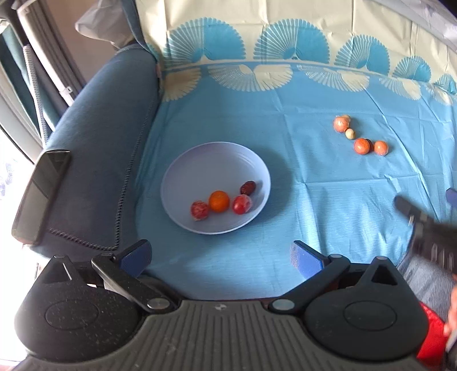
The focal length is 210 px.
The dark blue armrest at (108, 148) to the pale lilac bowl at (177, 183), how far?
14.8 centimeters

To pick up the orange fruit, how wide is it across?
3.6 centimeters

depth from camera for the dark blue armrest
34.8 centimeters

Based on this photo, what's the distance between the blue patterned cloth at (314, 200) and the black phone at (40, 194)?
45.6 centimeters

